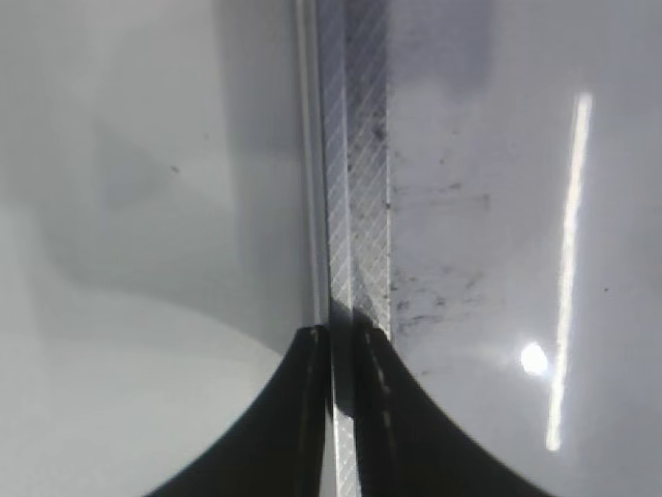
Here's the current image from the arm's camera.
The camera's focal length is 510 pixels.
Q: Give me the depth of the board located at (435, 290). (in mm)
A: It's about 119 mm away.
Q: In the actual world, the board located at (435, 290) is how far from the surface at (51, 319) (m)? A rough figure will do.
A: I'd say 0.08 m.
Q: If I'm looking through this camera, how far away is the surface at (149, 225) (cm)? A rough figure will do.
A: I'd say 10 cm.
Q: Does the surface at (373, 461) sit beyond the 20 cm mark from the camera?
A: no
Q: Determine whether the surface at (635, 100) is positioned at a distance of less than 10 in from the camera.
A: yes
